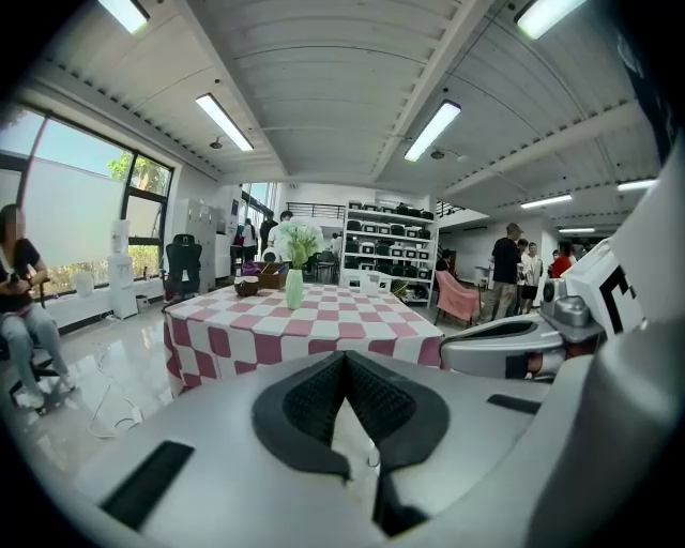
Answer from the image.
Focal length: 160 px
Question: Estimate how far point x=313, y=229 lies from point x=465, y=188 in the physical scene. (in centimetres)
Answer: 407 cm.

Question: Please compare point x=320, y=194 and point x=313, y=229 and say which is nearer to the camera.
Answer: Point x=313, y=229.

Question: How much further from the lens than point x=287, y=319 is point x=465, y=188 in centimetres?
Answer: 243 cm.

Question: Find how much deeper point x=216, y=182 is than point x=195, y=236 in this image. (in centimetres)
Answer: 70 cm.

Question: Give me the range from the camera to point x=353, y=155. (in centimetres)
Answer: 266 cm.

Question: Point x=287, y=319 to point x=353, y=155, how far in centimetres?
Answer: 328 cm.

